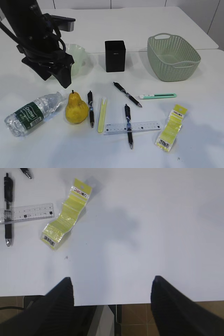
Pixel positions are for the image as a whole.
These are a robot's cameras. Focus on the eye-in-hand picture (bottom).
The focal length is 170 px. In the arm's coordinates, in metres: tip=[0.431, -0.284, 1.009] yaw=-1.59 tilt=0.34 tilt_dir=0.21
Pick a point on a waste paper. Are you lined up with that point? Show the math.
Waste paper: at (65, 218)
Where the gripper would land: (117, 248)
Error right in the image ≈ -0.105 m
Error up in the image ≈ 0.058 m
Image right, in the arm's axes = (cos(yaw), sin(yaw)) = (cos(-1.59), sin(-1.59)) = (-0.019, -1.000)
Image up, in the arm's axes = (-sin(yaw), cos(yaw)) = (1.000, -0.019)
Move = error right × image right + error up × image up = -0.105 × (-0.019, -1.000) + 0.058 × (1.000, -0.019) = (0.060, 0.104) m
New position = tip + move = (0.431, -0.284) + (0.060, 0.104) = (0.491, -0.180) m
Distance to move = √(0.060² + 0.104²) = 0.120 m
Lined up (within 0.02 m)? 0.120 ≥ 0.02, so no
